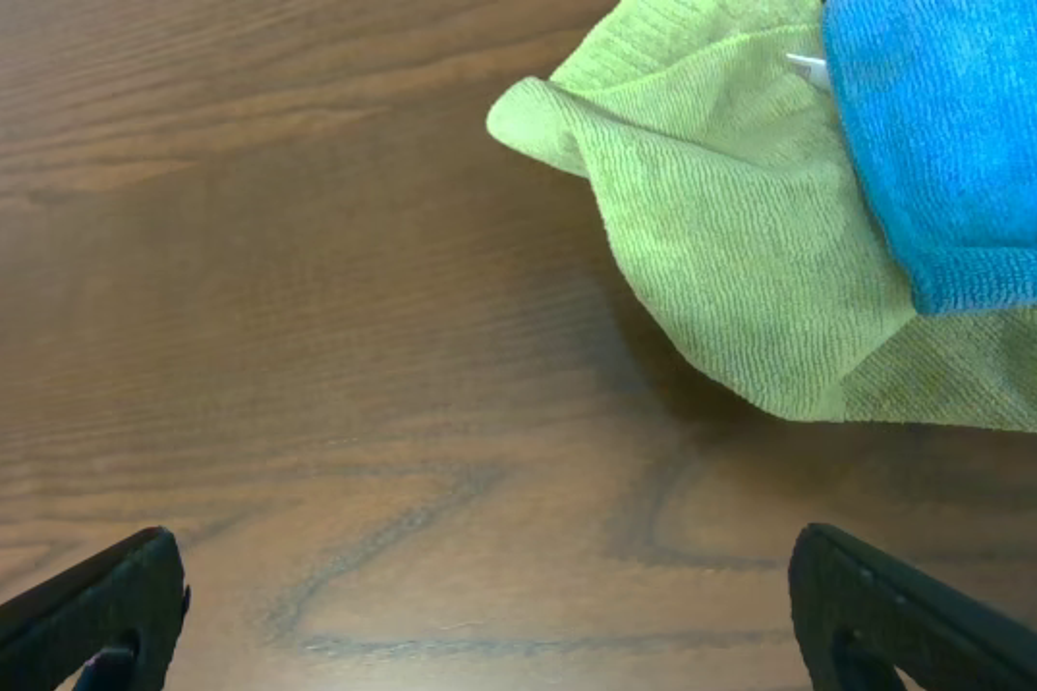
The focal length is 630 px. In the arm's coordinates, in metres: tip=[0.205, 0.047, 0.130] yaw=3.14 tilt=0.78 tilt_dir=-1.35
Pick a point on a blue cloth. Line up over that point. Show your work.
Blue cloth: at (966, 76)
Spot straight below the gripper: (564, 564)
Gap right in the image ~ 0.137 m
Gap up in the image ~ 0.145 m
Image right, in the arm's axes = (cos(yaw), sin(yaw)) = (cos(3.14), sin(3.14)) = (-1.000, 0.002)
Image up, in the arm's axes = (-sin(yaw), cos(yaw)) = (-0.002, -1.000)
Move = gap right * image right + gap up * image up = 0.137 * (-1.000, 0.002) + 0.145 * (-0.002, -1.000) = (-0.137, -0.145) m
Goal = tip + move = (0.205, 0.047) + (-0.137, -0.145) = (0.068, -0.098) m
Length of the move = sqrt((-0.137)**2 + (-0.145)**2) = 0.199 m
Lined up already (within 0.02 m)? 0.199 >= 0.02, so no
